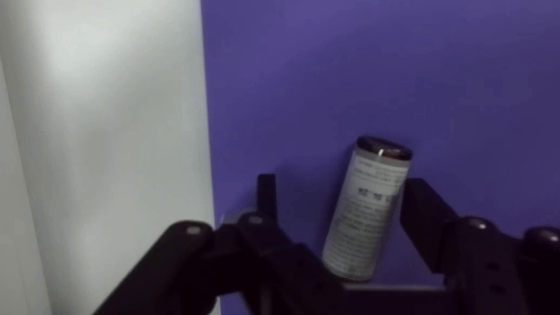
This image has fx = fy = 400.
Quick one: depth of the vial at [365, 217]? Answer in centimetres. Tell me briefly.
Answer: I'd say 17.7 centimeters.
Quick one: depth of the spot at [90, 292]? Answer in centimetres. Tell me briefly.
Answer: I'd say 19.8 centimeters.
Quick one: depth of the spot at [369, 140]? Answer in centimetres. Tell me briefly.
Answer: I'd say 17.7 centimeters.
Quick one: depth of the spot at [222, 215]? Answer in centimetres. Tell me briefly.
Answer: I'd say 19.0 centimeters.
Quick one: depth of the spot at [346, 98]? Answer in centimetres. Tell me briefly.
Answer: I'd say 17.8 centimeters.
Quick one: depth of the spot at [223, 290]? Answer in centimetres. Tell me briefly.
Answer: I'd say 11.9 centimeters.
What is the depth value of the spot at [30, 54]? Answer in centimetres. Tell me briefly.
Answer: Close to 16.7 centimeters.
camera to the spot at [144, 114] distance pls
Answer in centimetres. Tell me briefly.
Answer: Its depth is about 17.6 centimeters.
